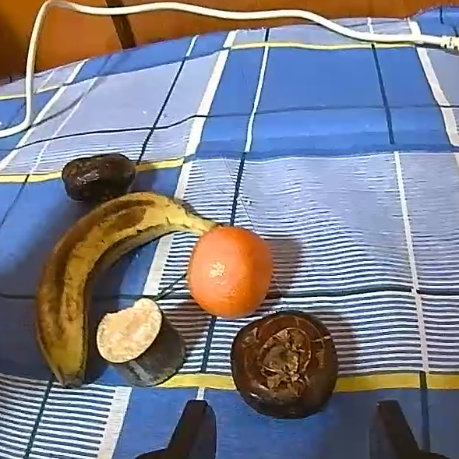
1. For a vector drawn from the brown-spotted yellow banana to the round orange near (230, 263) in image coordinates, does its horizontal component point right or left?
right
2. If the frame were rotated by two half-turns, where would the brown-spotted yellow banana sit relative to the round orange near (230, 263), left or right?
left
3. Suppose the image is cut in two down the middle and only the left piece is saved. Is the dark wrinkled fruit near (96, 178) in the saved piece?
yes
